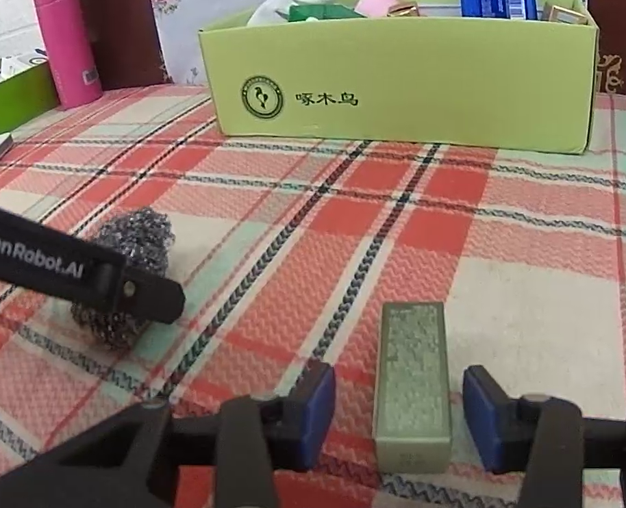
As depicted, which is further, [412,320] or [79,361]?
[79,361]

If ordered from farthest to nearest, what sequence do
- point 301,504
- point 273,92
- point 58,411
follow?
1. point 273,92
2. point 58,411
3. point 301,504

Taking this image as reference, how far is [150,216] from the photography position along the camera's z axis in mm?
250

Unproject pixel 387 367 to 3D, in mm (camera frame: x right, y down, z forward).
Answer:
(21, 34, 147)

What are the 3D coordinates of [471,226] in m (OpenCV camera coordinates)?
(0.081, -0.014, 0.253)

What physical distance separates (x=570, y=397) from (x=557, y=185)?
0.507ft

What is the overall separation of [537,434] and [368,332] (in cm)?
12.8

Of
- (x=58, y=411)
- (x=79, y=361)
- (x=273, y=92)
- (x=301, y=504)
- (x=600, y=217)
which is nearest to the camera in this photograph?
(x=301, y=504)

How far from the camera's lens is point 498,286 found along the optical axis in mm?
215

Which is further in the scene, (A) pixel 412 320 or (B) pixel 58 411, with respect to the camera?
(B) pixel 58 411

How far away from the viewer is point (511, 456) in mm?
88

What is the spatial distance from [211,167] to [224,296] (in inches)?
5.86

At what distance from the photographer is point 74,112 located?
57.2 centimetres

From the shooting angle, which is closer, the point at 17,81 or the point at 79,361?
the point at 79,361

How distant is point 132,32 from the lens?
59.3cm

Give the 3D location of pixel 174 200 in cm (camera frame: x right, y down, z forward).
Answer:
(-9.2, -3.5, 32.7)

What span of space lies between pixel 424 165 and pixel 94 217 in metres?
0.226

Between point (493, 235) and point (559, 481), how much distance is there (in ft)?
0.647

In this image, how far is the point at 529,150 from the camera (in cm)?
30.9

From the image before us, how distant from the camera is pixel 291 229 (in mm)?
275

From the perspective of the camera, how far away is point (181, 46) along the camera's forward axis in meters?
0.572

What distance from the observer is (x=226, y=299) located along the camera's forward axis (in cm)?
23.4

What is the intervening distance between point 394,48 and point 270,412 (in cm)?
26.4
